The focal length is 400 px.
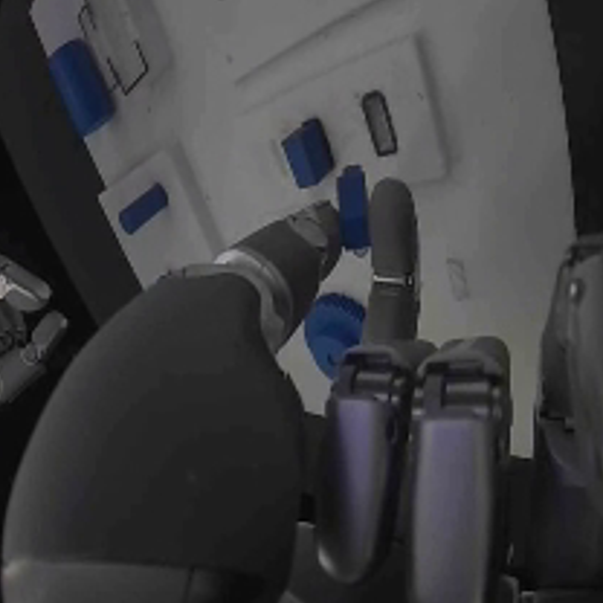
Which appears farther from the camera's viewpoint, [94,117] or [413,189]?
[94,117]

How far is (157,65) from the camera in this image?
21.6cm

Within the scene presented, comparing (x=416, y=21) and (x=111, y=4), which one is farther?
(x=111, y=4)

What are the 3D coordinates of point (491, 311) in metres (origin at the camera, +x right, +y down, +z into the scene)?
(0.098, 0.004, 0.188)

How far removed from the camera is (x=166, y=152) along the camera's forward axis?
256 mm

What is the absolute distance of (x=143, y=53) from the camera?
208 mm

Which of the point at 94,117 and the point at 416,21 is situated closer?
the point at 416,21

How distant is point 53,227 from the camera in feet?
1.759

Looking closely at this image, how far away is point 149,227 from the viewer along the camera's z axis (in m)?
0.316

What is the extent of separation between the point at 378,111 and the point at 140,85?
185 millimetres

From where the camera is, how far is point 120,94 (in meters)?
0.272

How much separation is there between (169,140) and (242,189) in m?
0.069

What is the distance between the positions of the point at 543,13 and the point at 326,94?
0.098m

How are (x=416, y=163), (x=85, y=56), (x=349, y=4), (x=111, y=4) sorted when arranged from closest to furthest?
(x=349, y=4)
(x=416, y=163)
(x=111, y=4)
(x=85, y=56)

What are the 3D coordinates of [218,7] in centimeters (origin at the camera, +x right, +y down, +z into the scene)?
(-4.3, -12.1, 17.8)

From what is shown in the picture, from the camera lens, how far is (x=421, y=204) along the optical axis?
0.598ft

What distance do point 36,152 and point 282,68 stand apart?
438 mm

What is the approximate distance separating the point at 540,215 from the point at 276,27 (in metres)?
0.138

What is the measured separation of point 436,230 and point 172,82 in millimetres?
181

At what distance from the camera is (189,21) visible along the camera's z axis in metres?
0.202

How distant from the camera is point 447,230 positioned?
18.1 centimetres

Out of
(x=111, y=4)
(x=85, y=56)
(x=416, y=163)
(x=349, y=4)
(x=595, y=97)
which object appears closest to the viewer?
(x=595, y=97)

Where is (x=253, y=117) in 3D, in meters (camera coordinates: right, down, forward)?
(-0.026, -0.080, 0.203)
